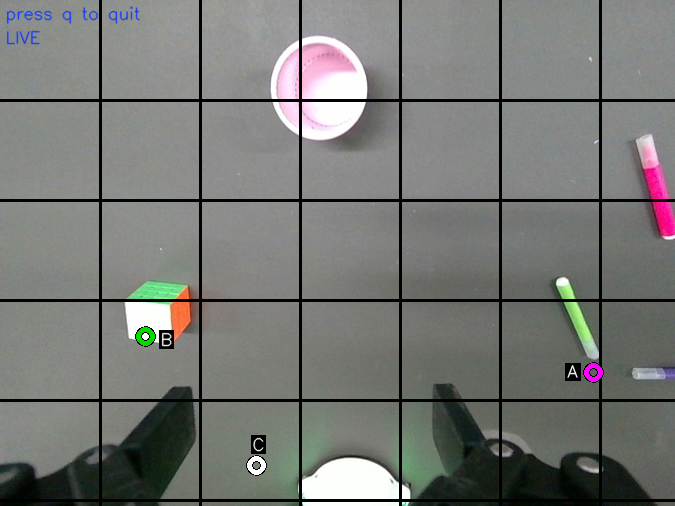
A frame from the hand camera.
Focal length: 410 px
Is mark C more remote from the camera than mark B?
yes
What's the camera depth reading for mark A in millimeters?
570mm
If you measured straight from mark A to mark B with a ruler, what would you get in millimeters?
624mm
